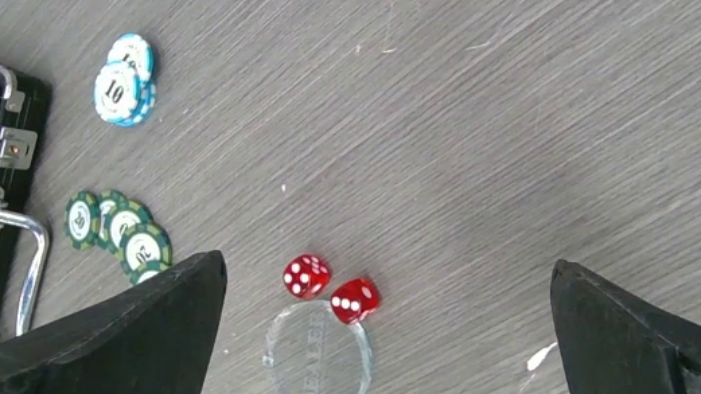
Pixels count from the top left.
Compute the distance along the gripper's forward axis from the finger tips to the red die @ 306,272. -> 0.085 metres
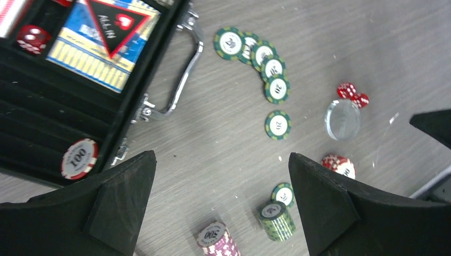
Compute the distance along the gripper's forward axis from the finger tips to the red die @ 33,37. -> 0.104 metres
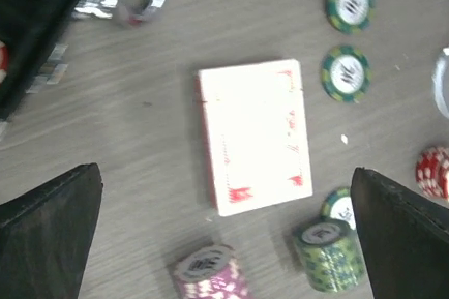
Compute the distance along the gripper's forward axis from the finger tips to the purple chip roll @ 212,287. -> 0.010 metres
